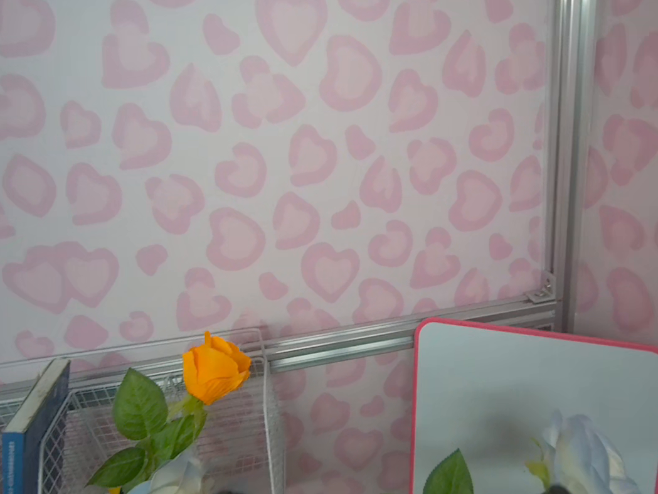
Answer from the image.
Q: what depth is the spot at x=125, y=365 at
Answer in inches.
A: ~22.0 inches
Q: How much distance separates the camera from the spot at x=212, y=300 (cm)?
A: ~55.2 centimetres
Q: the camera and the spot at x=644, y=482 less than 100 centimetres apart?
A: Yes
